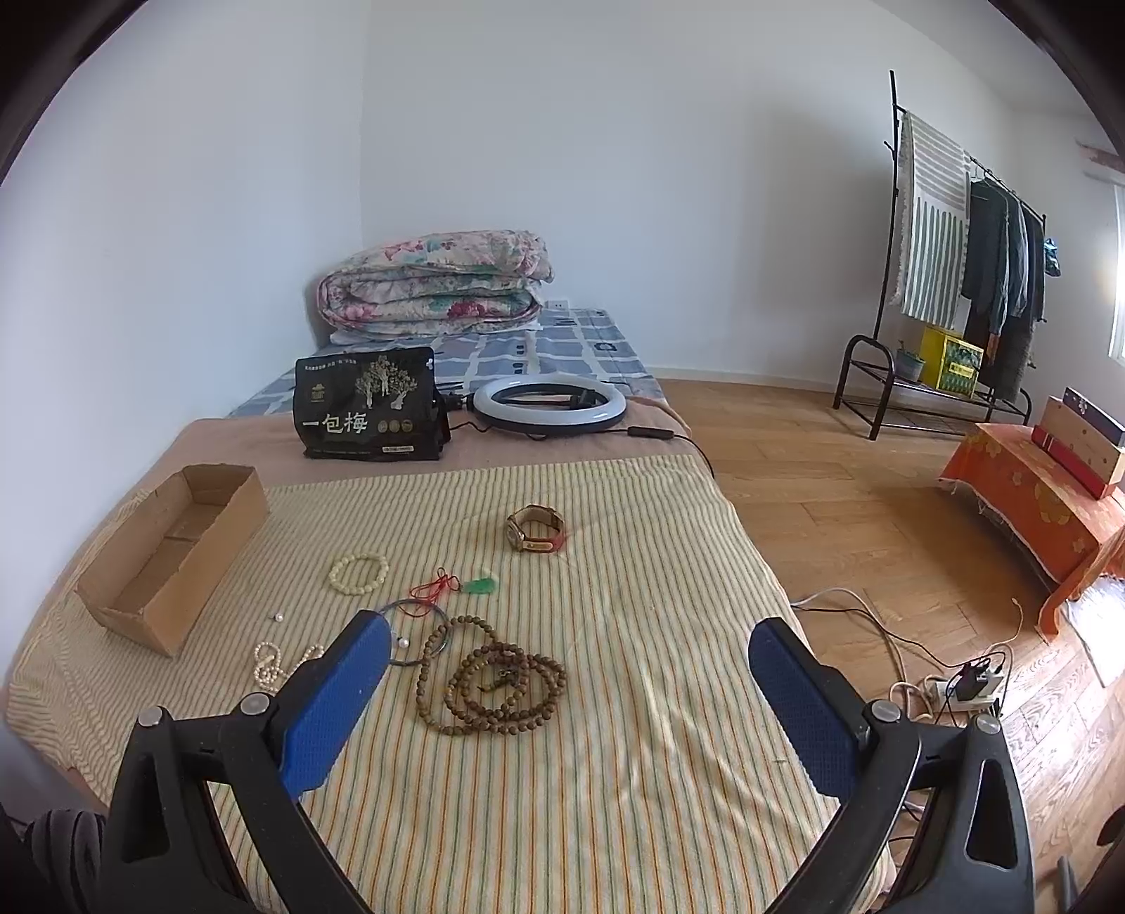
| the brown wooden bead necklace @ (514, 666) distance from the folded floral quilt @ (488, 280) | 1.172 m. |
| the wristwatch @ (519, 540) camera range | 0.420 m. |
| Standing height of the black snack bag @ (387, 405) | 0.135 m. |
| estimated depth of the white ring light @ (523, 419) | 0.619 m. |
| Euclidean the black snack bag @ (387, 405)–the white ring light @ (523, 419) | 0.195 m. |
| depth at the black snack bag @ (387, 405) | 0.556 m. |
